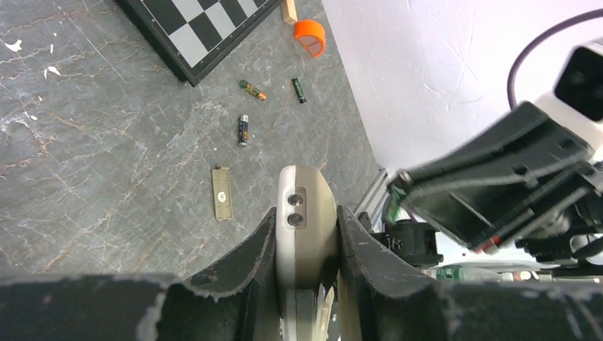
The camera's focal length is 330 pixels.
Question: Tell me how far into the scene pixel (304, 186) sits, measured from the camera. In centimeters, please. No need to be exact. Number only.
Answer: 12

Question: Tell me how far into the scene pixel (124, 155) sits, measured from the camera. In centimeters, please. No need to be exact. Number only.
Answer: 29

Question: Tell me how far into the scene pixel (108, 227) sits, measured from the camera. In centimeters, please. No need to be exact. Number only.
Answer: 27

